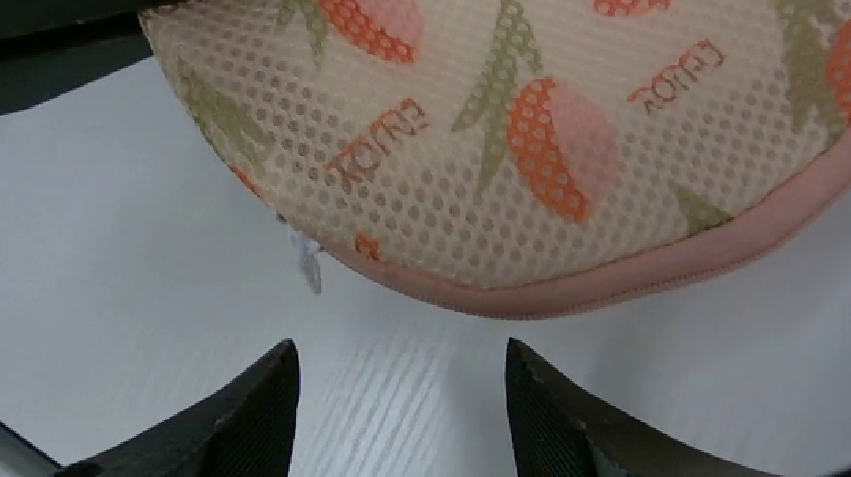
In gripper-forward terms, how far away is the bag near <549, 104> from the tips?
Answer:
0.021 m
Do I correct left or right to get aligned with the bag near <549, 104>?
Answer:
right
